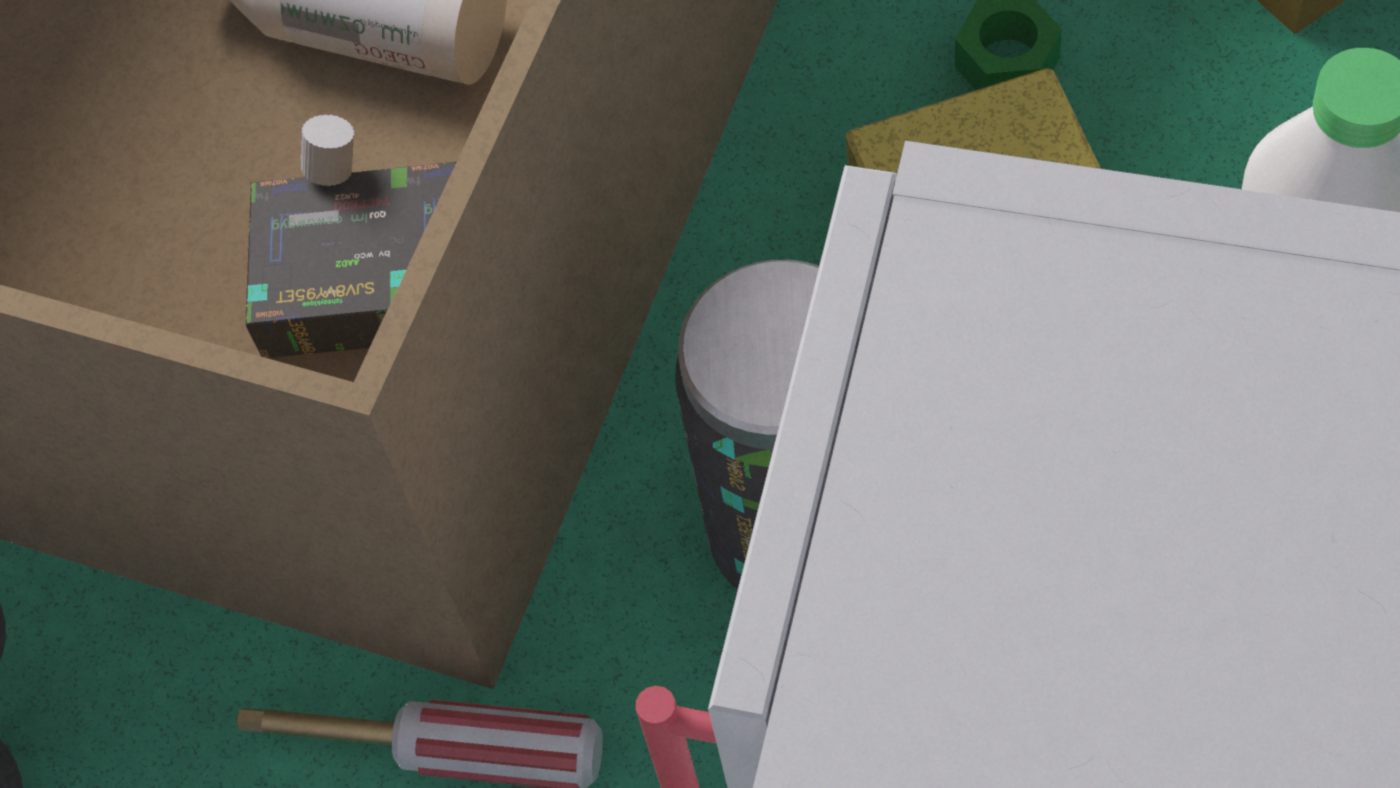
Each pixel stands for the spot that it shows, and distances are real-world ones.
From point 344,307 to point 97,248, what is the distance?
130 mm

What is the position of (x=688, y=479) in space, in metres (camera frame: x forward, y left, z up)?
(0.946, 0.004, -0.033)

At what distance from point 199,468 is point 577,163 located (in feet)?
0.55

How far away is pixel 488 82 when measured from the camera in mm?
1043

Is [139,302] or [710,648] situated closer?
[710,648]

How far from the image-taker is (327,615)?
90.2cm

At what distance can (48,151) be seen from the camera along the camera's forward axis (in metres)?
1.05

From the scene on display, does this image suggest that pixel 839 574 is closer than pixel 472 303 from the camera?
Yes

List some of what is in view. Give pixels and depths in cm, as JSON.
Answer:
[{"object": "cap", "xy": [327, 150], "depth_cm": 97.2}, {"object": "nut", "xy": [1006, 26], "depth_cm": 102.4}]

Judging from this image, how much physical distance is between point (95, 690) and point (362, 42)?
292 millimetres

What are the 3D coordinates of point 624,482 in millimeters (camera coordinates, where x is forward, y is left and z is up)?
(948, 30, -35)

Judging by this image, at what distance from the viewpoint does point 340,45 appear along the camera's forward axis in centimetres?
102.7

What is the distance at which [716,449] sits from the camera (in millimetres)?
809

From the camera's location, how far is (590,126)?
85.0 centimetres

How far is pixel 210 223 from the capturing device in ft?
3.35

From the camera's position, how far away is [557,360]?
88.3 cm

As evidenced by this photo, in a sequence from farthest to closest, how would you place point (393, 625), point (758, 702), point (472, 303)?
point (393, 625) → point (472, 303) → point (758, 702)

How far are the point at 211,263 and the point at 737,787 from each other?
1.541ft
